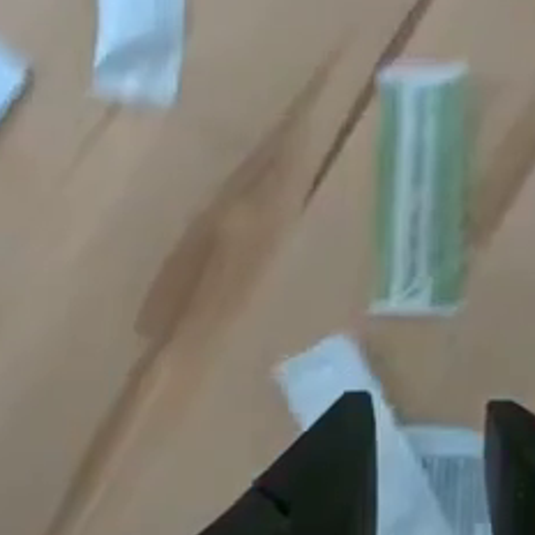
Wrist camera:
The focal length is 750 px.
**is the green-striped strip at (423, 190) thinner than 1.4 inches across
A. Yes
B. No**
A. Yes

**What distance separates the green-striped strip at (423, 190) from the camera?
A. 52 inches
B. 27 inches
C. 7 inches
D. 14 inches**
C. 7 inches

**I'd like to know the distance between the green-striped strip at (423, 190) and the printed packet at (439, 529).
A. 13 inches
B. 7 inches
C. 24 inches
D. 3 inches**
D. 3 inches

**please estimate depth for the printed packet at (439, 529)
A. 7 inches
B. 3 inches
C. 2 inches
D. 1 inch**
A. 7 inches

